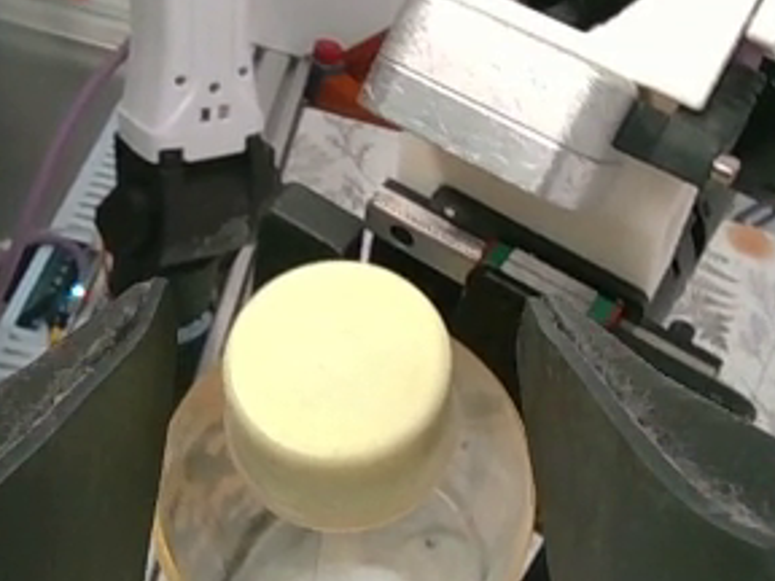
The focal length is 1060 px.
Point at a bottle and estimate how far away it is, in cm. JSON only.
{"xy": [343, 517], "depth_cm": 13.5}
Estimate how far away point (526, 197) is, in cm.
20.7
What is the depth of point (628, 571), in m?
0.093
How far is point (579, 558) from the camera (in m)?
0.111
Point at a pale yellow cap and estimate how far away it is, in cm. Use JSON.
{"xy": [337, 369], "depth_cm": 13.4}
